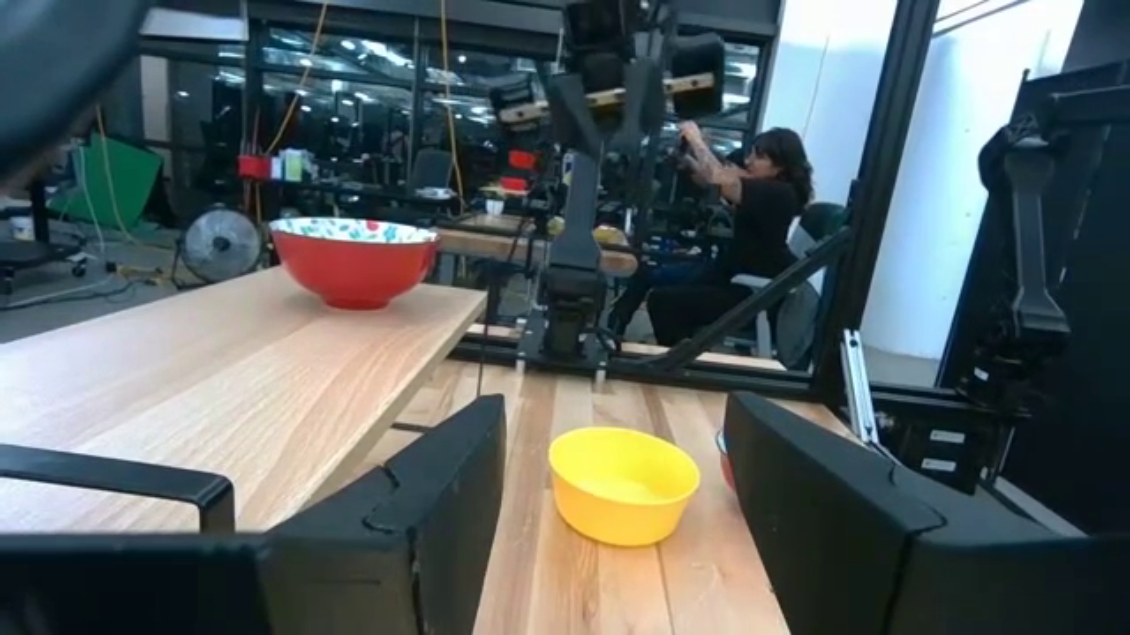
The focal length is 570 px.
Query: Any idea how wide the yellow bowl seen at x=625, y=477 is?
(A) 9.9 centimetres
(B) 14.9 centimetres
Result: (A) 9.9 centimetres
Query: What distance is the yellow bowl seen at x=625, y=477 from the camera at?
(A) 28.9 centimetres
(B) 88.2 centimetres
(C) 50.5 centimetres
Result: (C) 50.5 centimetres
